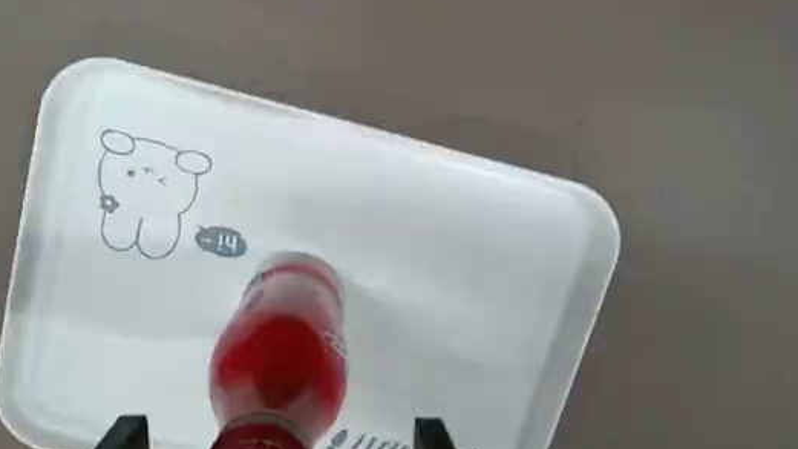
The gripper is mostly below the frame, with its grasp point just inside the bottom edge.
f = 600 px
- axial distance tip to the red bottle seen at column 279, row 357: 0.038 m
